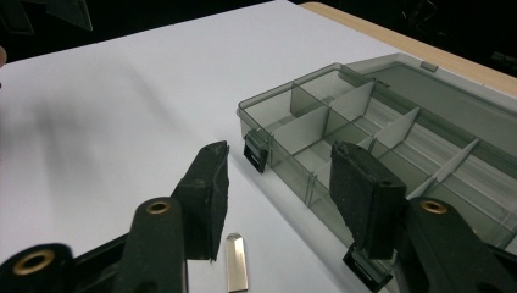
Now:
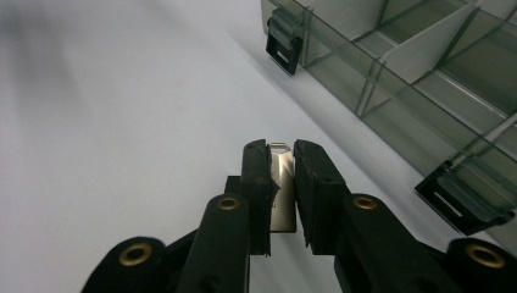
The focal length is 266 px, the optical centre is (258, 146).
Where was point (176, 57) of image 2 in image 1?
[176, 155]
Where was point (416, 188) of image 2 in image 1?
[343, 260]
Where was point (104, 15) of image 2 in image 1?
[121, 117]
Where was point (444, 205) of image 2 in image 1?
[360, 272]
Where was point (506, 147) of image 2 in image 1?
hidden
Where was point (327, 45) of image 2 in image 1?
[283, 158]
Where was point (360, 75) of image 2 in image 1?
[303, 180]
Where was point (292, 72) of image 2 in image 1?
[261, 171]
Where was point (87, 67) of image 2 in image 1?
[106, 161]
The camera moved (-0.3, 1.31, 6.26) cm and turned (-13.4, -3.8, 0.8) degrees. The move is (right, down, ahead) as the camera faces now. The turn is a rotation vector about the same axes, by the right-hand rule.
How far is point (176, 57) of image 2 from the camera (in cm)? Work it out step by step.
In image 1: (176, 155)
Lens distortion: small
With the camera's turn undone = (176, 155) rotated by (13.4, 3.8, -0.8) degrees = (193, 93)
Parallax in y = 93 - 57 = 36 px
Pixels from centre = 93 - 146 = -53 px
Depth = (focal length * move down - pixels from centre * move ahead) / parallax = (266 * 1.31 - (-53) * 6.26) / 36 = (348.46 - (-331.78)) / 36 = 680.24 / 36 = 18.9 cm
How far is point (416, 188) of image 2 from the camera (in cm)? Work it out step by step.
In image 1: (343, 260)
Lens distortion: small
With the camera's turn undone = (343, 260) rotated by (13.4, 3.8, -0.8) degrees = (358, 192)
Parallax in x = 358 - 416 = -58 px
Pixels from centre = 358 - 258 = 100 px
Depth = (focal length * move right - pixels from centre * move ahead) / parallax = (266 * (-0.3) - 100 * 6.26) / (-58) = (-79.8 - 626) / (-58) = -705.8 / (-58) = 12.2 cm
